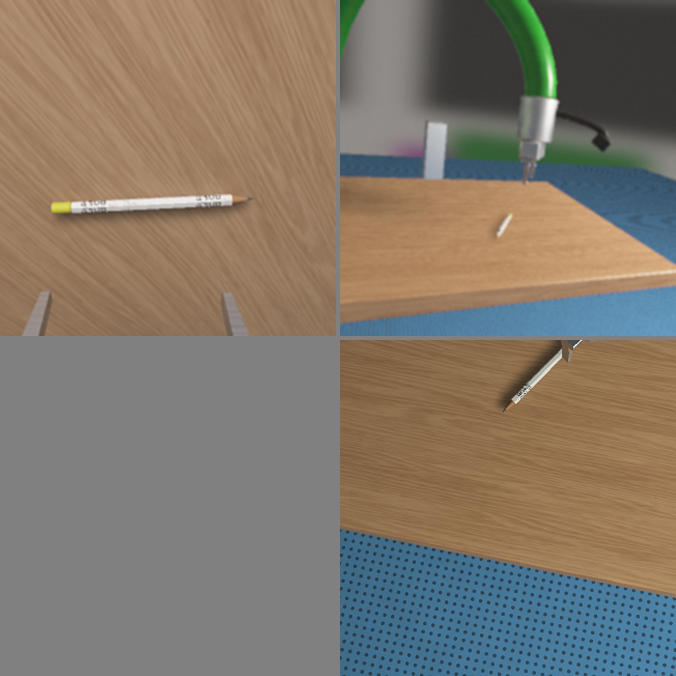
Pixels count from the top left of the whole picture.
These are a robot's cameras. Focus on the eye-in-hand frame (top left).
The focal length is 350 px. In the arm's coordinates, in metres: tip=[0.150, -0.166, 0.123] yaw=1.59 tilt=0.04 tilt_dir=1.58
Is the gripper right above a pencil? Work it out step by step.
Pencil: at (147, 203)
Going straight down, the gripper lands at: (132, 157)
Gap right in the picture ≈ 0.009 m
Gap up in the picture ≈ -0.031 m
Picture right, in the arm's axes = (cos(yaw), sin(yaw)) = (cos(1.59), sin(1.59)) = (-0.019, 1.000)
Picture up, in the arm's axes = (-sin(yaw), cos(yaw)) = (-1.000, -0.019)
Move = gap right × picture right + gap up × picture up = 0.009 × (-0.019, 1.000) + (-0.031) × (-1.000, -0.019) = (0.031, 0.010) m
Target = tip + move = (0.150, -0.166) + (0.031, 0.010) = (0.181, -0.156) m
Length of the move = √(0.031² + 0.010²) = 0.033 m
Lined up (within 0.02 m)? 0.033 ≥ 0.02, so no
